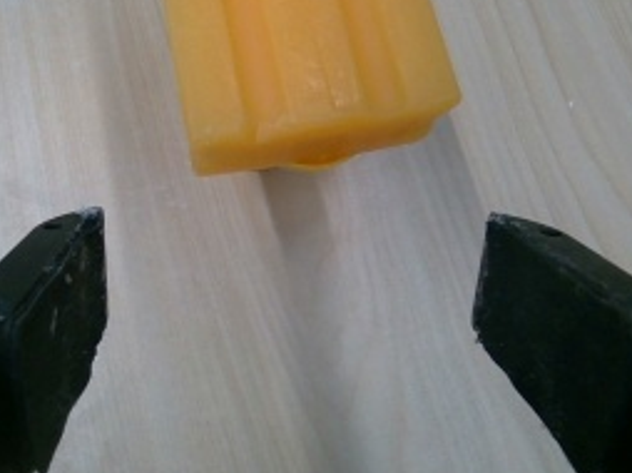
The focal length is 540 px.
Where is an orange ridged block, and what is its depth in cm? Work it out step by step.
Pixel: (317, 83)
Opposite edges: (173, 44), (431, 5)
Apparent size = √((431 - 173)² + (44 - 5)²) = 261 px
Real size ≈ 7.0 cm
Depth = focal length · real size / apparent size = 540 · 7.0 / 261 = 14.5 cm
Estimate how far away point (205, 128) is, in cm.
13.5
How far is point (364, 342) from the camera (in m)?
0.20
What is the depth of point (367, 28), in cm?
14.2
